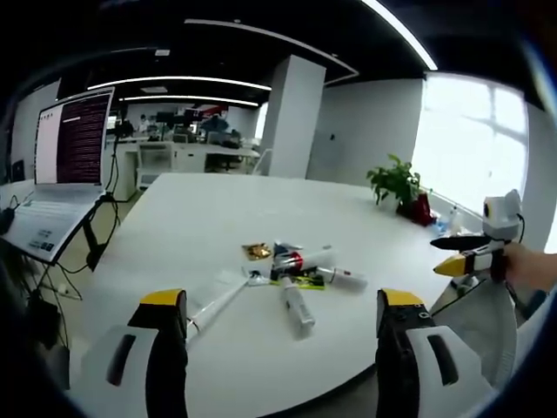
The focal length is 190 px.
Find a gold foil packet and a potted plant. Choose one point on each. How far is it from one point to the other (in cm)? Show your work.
Gold foil packet: at (256, 252), depth: about 44.5 cm
Potted plant: at (395, 183), depth: about 92.4 cm
Difference across the image: about 76.6 cm
Depth difference = 92.4 - 44.5 = 47.9 cm
Straight-line distance = sqrt(difference across the image^2 + depth difference^2) = sqrt(76.6^2 + 47.9^2) = 90.3 cm
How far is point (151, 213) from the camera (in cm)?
50.4
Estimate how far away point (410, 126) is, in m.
2.03
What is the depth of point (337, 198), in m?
1.07
